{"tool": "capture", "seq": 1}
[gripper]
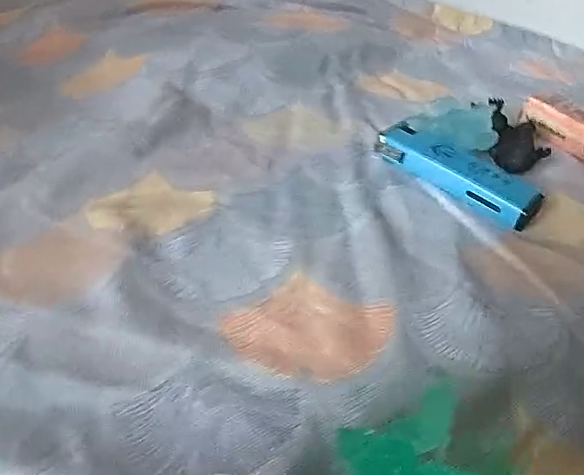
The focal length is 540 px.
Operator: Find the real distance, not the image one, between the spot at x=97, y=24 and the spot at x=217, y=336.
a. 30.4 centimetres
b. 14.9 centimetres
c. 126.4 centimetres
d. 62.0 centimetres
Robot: a
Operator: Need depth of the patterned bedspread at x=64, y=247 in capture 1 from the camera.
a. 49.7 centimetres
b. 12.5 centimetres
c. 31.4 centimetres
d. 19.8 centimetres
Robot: d
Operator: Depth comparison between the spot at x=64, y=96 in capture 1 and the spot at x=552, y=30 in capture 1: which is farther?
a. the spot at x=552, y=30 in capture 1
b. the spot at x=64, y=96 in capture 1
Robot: a
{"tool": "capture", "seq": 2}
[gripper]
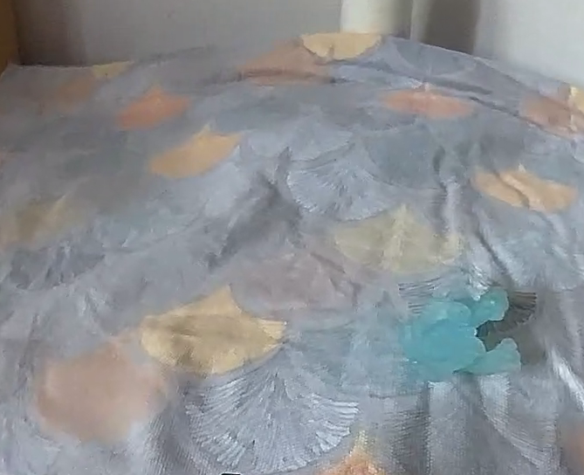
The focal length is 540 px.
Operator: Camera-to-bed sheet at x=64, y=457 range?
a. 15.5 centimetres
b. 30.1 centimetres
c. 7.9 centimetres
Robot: a
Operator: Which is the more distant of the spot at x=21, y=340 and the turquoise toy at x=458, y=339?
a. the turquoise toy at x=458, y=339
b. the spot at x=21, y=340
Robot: b
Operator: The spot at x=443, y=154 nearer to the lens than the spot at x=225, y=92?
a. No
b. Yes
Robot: b
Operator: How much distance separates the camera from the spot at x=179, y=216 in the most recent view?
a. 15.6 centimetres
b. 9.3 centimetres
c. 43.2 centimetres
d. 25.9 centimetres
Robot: d
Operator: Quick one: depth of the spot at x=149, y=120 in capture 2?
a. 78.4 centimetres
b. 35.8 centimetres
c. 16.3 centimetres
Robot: b
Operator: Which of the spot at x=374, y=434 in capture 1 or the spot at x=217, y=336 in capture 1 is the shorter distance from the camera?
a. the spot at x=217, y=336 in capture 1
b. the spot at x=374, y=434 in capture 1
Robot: b
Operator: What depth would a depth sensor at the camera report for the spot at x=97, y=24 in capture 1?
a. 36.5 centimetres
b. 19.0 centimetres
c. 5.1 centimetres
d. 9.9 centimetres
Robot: a
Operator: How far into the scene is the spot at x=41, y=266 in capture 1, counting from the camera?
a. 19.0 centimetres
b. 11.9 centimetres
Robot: a
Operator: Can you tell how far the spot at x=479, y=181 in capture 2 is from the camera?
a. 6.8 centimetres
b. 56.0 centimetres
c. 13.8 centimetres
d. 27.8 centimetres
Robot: d
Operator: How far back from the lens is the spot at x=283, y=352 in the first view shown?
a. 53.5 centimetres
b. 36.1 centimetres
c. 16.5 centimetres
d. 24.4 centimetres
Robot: c
